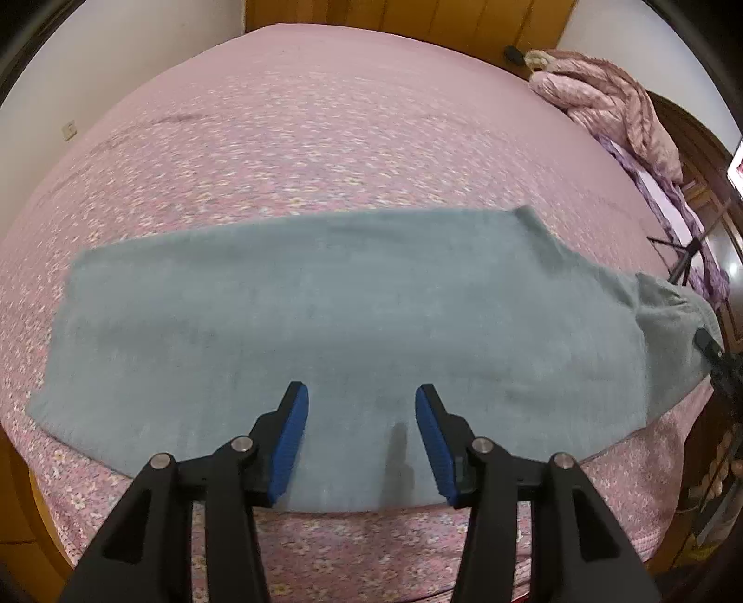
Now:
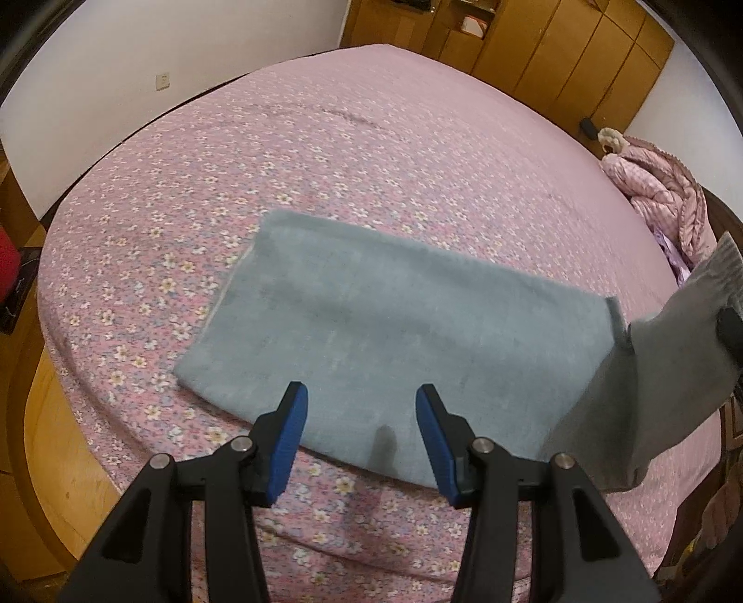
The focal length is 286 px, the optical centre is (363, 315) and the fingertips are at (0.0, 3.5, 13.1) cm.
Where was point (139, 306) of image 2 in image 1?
[19, 367]
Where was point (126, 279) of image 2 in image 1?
[11, 348]
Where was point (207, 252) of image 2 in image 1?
[45, 308]
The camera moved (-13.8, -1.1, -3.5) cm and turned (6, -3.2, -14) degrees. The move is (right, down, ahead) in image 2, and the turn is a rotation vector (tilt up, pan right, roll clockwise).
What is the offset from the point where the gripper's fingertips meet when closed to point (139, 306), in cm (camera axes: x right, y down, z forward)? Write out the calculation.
Same point in image 1: (19, 367)
Lens distortion: too large to triangulate
Depth by eye ≈ 13.9 cm
Right of the camera ≈ -14.1 cm
Down from the camera ≈ -0.5 cm
Offset = (right, down, depth) - fingertips = (-14.1, -0.5, 13.9) - (0.0, 3.5, 13.1) = (-14.1, -4.0, 0.8) cm
Would the fingertips close on that exact spot? no
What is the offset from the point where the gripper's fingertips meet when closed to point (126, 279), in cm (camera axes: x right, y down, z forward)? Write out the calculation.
Same point in image 1: (11, 348)
Lens distortion: too large to triangulate
Depth by eye ≈ 14.3 cm
Right of the camera ≈ -16.1 cm
Down from the camera ≈ -2.5 cm
Offset = (right, down, depth) - fingertips = (-16.1, -2.5, 14.3) - (0.0, 3.5, 13.1) = (-16.1, -6.0, 1.2) cm
Would the fingertips close on that exact spot? no
